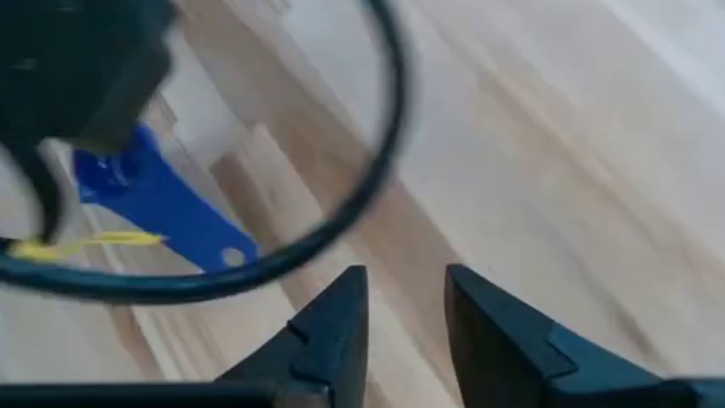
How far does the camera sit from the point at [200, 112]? approx. 29.5 cm
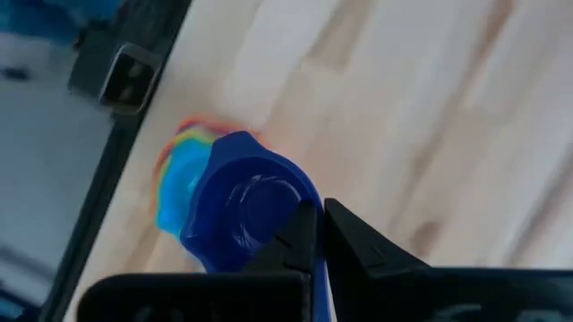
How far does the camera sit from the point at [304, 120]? approx. 23.6 cm
